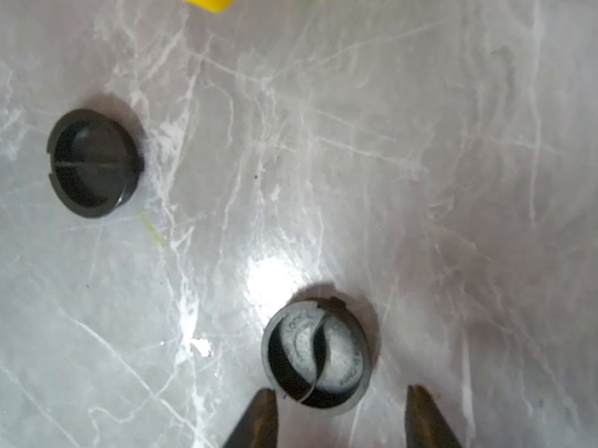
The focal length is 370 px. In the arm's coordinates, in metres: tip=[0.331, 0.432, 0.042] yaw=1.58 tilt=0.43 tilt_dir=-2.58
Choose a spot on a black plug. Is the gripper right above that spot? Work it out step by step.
Black plug: pixel (316, 363)
Spot straight below the gripper: (361, 361)
Offset right in the picture ≈ -0.015 m
Offset up in the picture ≈ -0.004 m
Picture right, in the arm's axes = (cos(yaw), sin(yaw)) = (cos(1.58), sin(1.58)) = (-0.009, 1.000)
Picture up, in the arm's axes = (-sin(yaw), cos(yaw)) = (-1.000, -0.009)
Move = offset right × picture right + offset up × picture up = -0.015 × (-0.009, 1.000) + (-0.004) × (-1.000, -0.009) = (0.004, -0.015) m
Target = tip + move = (0.331, 0.432) + (0.004, -0.015) = (0.335, 0.417) m
Distance to move = √(0.004² + (-0.015)²) = 0.016 m
Lined up (within 0.02 m)? 0.016 < 0.02, so yes
